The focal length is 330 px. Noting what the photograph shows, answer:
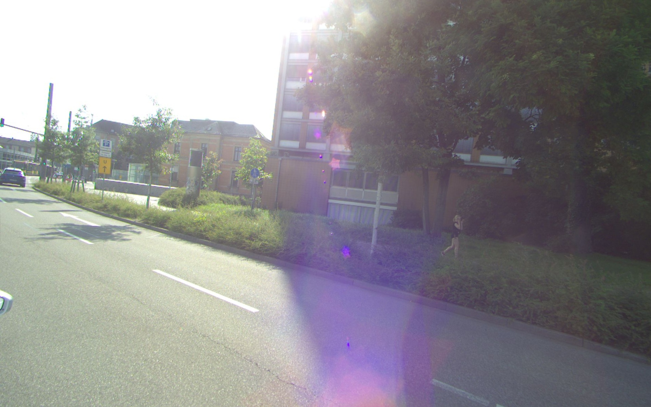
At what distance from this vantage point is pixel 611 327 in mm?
4980

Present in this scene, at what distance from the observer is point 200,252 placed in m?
9.02

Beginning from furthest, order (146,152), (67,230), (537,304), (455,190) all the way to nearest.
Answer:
(455,190) → (146,152) → (67,230) → (537,304)

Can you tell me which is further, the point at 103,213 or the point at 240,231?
the point at 103,213

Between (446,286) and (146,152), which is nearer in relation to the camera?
(446,286)

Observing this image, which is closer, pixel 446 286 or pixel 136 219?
pixel 446 286

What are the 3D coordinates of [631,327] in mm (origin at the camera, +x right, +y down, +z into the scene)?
(4600, 1666, 5048)

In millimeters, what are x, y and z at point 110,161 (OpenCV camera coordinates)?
(-12352, -2779, 19087)

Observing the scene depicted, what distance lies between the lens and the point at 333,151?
4123 cm

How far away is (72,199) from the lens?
67.1 ft

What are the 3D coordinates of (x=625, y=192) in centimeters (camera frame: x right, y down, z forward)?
(931, -59, 1043)

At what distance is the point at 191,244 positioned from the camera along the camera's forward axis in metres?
10.3

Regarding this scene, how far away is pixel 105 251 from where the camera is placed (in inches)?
296

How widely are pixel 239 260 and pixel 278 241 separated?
3.61ft

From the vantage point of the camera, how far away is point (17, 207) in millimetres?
14723

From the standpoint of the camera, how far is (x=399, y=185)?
26823 mm

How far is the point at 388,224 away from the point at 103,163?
61.1 feet

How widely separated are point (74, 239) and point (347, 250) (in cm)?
698

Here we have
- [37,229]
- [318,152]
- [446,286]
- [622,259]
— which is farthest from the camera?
[318,152]

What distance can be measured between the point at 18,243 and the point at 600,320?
1097cm

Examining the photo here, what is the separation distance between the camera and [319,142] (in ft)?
137

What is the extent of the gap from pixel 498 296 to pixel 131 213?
49.3 feet

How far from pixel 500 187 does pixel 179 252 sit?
22896 millimetres
